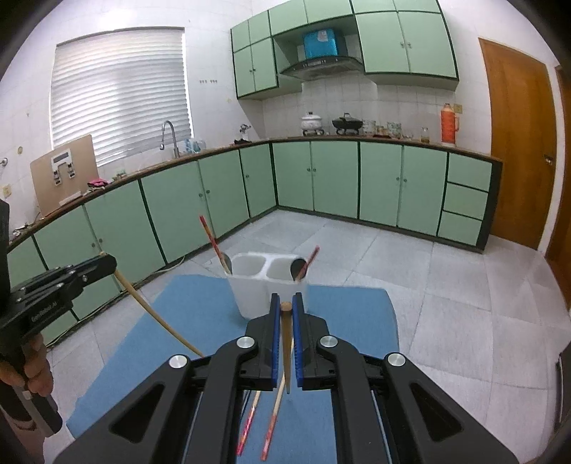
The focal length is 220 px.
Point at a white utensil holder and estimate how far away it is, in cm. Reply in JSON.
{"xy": [258, 276], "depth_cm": 37.4}
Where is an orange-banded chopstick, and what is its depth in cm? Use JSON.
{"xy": [211, 237], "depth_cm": 36.3}
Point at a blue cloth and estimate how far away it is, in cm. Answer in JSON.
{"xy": [199, 305], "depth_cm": 49.0}
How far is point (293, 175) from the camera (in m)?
2.137
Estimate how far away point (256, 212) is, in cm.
219.5
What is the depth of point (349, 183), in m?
1.815
